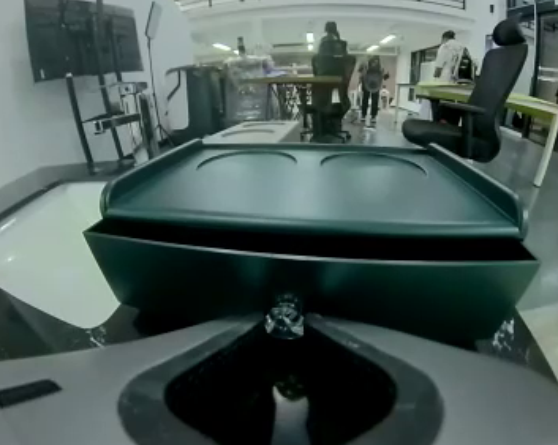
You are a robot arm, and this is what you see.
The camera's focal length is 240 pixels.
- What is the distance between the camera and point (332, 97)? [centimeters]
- approximately 228.0 centimeters
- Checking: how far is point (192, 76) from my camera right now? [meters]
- approximately 2.435 meters
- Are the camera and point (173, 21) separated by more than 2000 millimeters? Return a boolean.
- true
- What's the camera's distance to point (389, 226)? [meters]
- approximately 0.101 meters
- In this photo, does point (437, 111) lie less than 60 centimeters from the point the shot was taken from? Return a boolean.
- false
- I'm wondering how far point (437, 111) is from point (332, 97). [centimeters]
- approximately 123.1 centimeters
